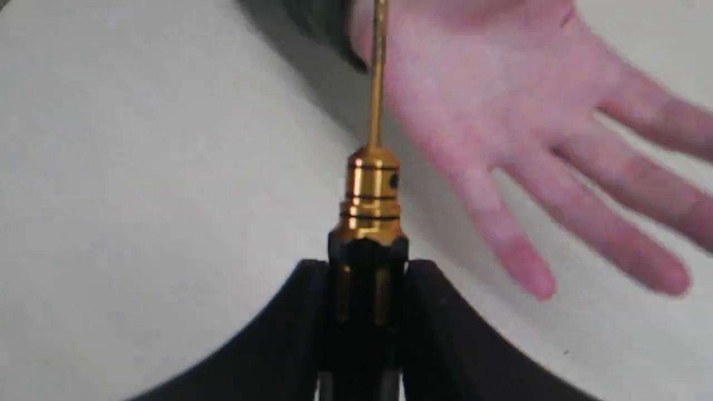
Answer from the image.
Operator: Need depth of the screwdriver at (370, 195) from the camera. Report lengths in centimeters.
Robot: Around 11.3 centimeters.
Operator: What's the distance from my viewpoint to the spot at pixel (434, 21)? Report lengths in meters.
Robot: 0.214 meters.
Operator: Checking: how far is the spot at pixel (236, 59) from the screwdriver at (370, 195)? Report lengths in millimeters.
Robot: My estimate is 323 millimeters.
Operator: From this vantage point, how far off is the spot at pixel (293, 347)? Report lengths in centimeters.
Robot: Depth: 7.7 centimeters.
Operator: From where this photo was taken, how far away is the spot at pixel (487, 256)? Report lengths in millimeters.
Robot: It's about 315 millimeters away.
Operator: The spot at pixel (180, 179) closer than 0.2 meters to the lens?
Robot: No
